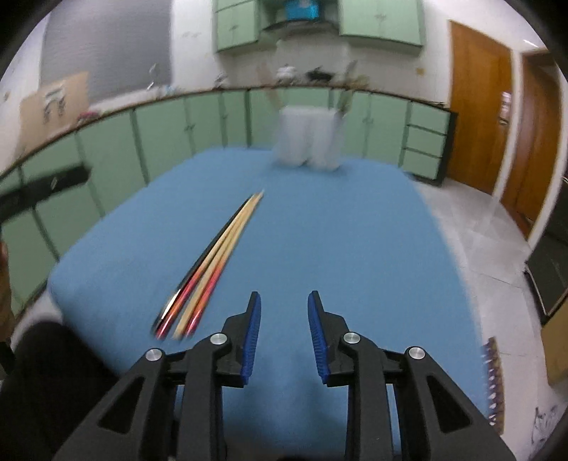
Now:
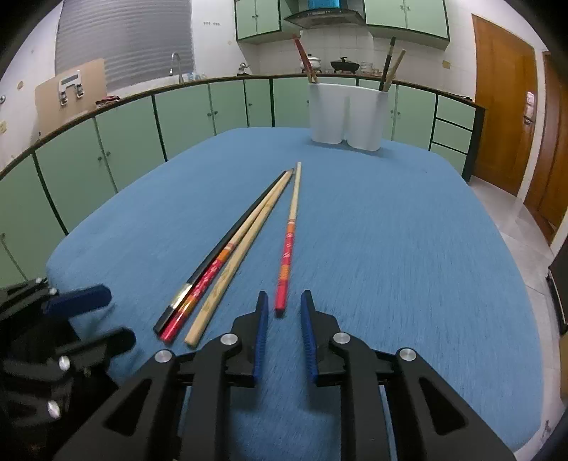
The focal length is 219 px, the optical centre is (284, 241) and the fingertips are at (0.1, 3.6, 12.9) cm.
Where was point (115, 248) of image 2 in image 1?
[112, 266]
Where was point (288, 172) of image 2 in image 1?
[254, 196]
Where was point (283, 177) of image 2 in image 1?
[250, 199]
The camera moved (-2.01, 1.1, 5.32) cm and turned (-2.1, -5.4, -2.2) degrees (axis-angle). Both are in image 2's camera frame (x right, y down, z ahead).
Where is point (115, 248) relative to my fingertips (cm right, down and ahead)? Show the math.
Same point in image 1: (112, 266)
Lens distortion: too large to triangulate
Depth: about 18.0 cm
Right of the camera: about -17.7 cm
Down from the camera: about 0.7 cm
Offset = (right, down, depth) - fingertips = (-17.7, 0.7, 18.0) - (0.1, 3.6, 12.9) = (-17.8, -2.9, 5.1) cm
Between the fingers? no
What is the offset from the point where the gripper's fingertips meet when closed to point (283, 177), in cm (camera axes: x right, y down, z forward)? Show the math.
Same point in image 1: (250, 199)
Lens distortion: too large to triangulate
Depth: about 25.7 cm
Right of the camera: about 0.0 cm
Down from the camera: about -7.8 cm
Offset = (right, down, depth) - fingertips = (0.0, -7.8, 25.7) - (0.1, 3.6, 12.9) = (-0.1, -11.4, 12.8) cm
Between the fingers? no
